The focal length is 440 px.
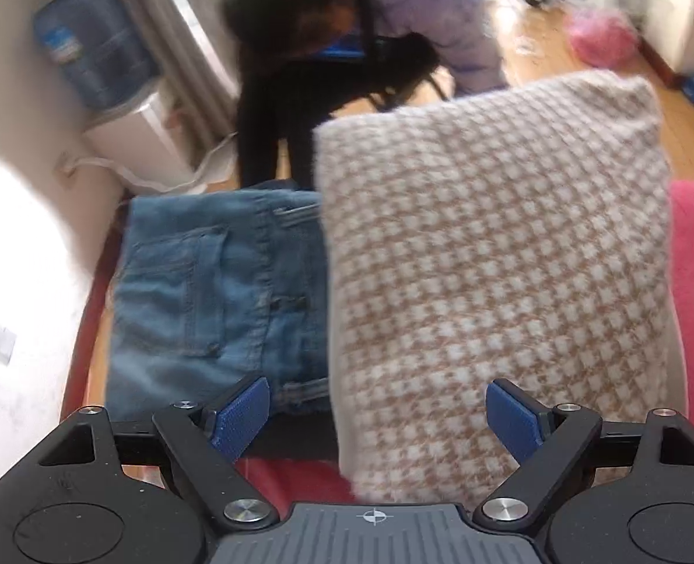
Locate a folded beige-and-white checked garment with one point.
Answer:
(492, 260)

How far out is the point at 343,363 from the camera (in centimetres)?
25.6

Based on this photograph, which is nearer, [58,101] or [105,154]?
[58,101]

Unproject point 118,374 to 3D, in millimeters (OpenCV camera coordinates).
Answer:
(-202, 81, 341)

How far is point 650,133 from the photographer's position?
221 millimetres

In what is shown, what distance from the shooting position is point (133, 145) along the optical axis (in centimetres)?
113.9

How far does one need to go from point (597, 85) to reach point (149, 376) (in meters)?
0.415

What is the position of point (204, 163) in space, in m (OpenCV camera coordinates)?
(-0.457, -0.375, 1.304)

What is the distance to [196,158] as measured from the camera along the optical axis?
1.299 meters

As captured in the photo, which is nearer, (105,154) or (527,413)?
(527,413)

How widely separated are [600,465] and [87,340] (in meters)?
1.296

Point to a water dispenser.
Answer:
[90, 44]

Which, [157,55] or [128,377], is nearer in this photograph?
[128,377]

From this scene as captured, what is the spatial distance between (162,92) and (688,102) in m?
1.708

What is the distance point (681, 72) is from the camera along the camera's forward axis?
1.049m

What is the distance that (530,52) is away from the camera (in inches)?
51.73

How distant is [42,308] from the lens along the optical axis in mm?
942

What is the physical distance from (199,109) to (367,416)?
1260mm

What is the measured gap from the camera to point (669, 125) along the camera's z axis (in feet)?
3.435
